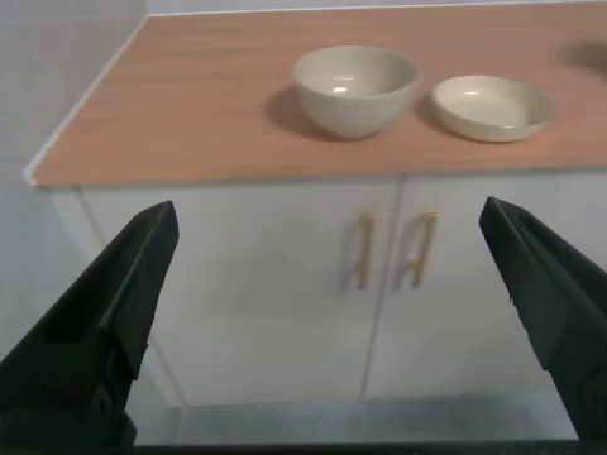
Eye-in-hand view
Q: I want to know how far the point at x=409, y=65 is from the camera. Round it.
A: around 50 cm
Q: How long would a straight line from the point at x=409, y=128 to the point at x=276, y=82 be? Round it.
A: around 22 cm
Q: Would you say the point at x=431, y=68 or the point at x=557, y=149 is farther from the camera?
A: the point at x=431, y=68
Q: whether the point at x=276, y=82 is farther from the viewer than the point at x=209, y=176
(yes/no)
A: yes
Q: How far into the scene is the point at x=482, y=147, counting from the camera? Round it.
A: around 48 cm
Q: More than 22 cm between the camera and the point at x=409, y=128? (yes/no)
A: yes
